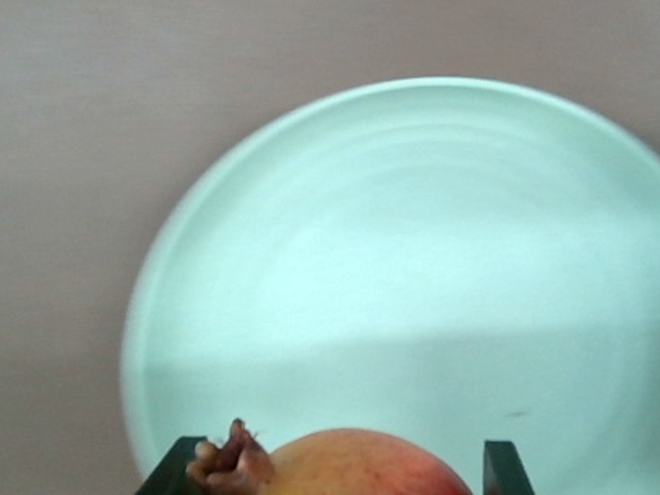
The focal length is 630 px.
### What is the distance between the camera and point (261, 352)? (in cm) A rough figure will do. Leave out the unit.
26

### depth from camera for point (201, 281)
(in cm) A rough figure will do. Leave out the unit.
24

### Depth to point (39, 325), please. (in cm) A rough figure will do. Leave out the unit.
27

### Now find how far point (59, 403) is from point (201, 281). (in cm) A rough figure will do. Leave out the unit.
9

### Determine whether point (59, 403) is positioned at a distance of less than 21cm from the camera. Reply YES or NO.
NO

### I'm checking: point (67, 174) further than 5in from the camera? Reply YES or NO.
YES

